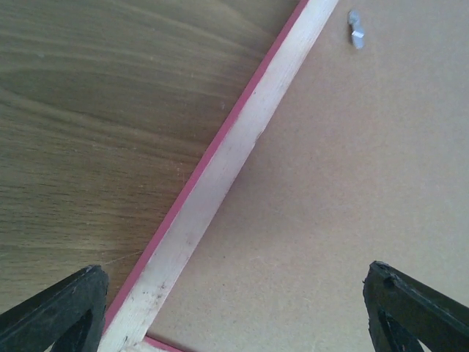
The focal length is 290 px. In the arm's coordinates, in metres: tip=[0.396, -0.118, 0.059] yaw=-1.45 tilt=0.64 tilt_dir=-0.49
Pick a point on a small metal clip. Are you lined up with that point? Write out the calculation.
Small metal clip: at (354, 16)
Going straight down, the gripper lands at: (197, 256)
Gap right in the image: about 0.100 m
Gap up in the image: about 0.140 m
Image right, in the arm's axes = (cos(yaw), sin(yaw)) = (cos(-1.45), sin(-1.45)) = (0.121, -0.993)
Image up, in the arm's axes = (-sin(yaw), cos(yaw)) = (0.993, 0.121)
Move = gap right * image right + gap up * image up = 0.100 * (0.121, -0.993) + 0.140 * (0.993, 0.121) = (0.151, -0.082) m
New position = tip + move = (0.396, -0.118) + (0.151, -0.082) = (0.547, -0.200) m
Distance to move = sqrt(0.151^2 + (-0.082)^2) = 0.172 m
Lined up (within 0.02 m)? 0.172 >= 0.02, so no
